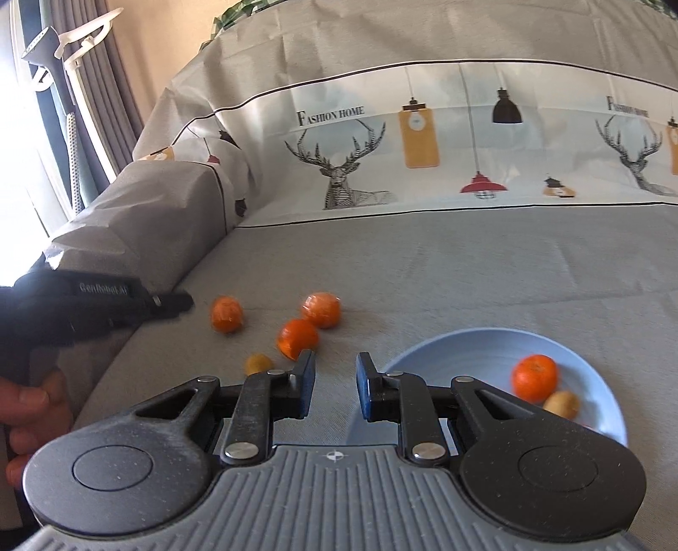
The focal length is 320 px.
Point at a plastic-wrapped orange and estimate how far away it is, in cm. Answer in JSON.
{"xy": [321, 308], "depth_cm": 30.5}
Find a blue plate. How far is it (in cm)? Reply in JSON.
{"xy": [486, 354], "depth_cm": 22.9}
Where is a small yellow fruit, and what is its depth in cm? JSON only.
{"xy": [563, 402], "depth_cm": 16.6}
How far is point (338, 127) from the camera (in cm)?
53.7
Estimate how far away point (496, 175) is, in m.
0.476
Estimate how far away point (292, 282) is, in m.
0.389
